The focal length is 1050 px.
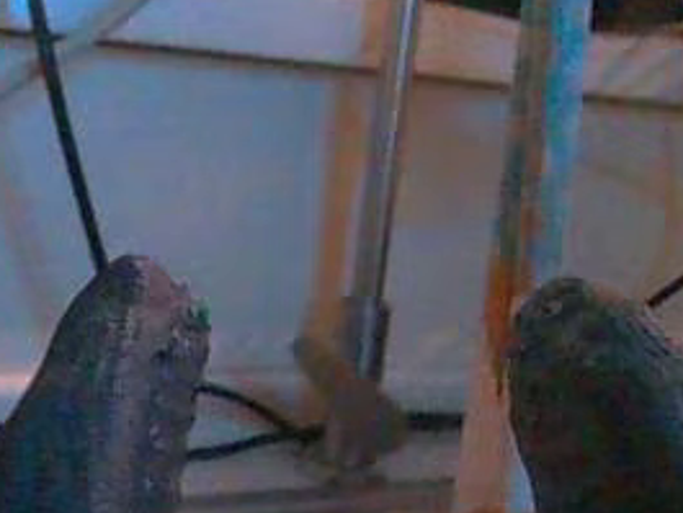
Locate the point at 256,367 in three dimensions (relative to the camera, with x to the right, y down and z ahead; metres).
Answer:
(-0.046, 0.058, 0.544)

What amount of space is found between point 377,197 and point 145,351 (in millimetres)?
417

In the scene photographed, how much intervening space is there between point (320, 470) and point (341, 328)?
71mm

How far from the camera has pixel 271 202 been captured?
51.9cm

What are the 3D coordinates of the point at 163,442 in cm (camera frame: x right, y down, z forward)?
(-1.4, 1.4, 7.8)

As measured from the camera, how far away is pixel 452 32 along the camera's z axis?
0.521 meters

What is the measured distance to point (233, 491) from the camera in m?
0.478

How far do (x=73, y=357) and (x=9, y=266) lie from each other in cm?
41.3

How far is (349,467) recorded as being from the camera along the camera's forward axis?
1.672ft

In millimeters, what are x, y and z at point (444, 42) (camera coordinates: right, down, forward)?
(50, -106, 521)

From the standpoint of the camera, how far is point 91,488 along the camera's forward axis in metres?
0.067

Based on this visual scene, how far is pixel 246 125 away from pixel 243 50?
38 millimetres

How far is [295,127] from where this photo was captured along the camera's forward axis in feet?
1.681

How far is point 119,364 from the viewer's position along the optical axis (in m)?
0.081

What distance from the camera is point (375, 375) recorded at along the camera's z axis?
1.676 feet

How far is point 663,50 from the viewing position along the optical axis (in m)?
0.592
